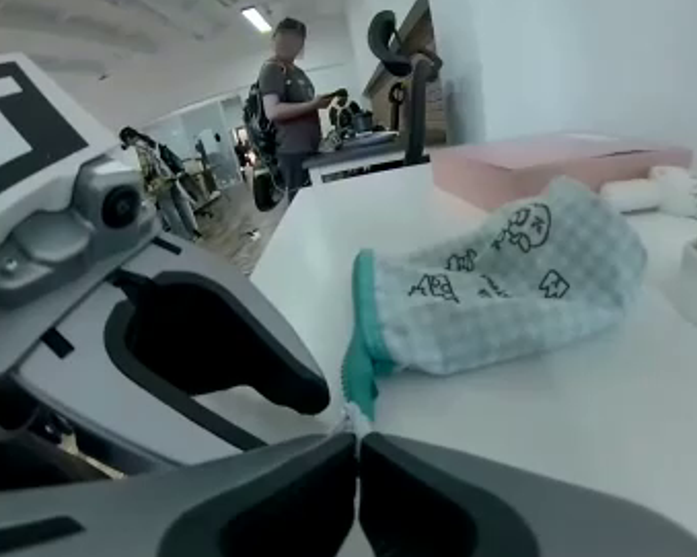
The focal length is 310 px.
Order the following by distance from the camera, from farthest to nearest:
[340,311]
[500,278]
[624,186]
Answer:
[624,186] → [340,311] → [500,278]

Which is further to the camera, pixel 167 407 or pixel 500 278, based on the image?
pixel 500 278

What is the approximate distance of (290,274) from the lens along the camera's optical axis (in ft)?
0.99

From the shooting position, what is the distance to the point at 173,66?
3.63 meters

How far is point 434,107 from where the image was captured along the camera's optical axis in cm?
161.6

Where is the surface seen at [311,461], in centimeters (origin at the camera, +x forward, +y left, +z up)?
(8.8, 1.2, -5.7)

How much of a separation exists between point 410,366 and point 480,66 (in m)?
0.83

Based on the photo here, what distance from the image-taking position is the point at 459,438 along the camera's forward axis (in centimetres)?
11.8

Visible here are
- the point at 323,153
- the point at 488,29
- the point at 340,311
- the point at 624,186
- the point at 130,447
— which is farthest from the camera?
the point at 323,153

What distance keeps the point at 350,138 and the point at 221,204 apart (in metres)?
2.93

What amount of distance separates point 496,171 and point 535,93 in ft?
2.04

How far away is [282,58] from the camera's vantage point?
1.50 meters

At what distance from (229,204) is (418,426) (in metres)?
4.37

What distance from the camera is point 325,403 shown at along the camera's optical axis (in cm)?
13.5

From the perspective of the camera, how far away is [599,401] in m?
0.11

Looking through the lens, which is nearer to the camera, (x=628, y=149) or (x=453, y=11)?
(x=628, y=149)

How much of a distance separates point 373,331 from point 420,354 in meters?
0.03

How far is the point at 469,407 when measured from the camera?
13.0 cm

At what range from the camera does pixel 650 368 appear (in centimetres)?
11.3

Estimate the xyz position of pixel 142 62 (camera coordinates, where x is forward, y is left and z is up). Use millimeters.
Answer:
(3492, 2978, 3074)

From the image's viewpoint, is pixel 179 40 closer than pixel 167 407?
No

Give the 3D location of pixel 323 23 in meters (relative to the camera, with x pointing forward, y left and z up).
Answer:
(3.551, 0.379, 3.485)

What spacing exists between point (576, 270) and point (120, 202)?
8.83 inches
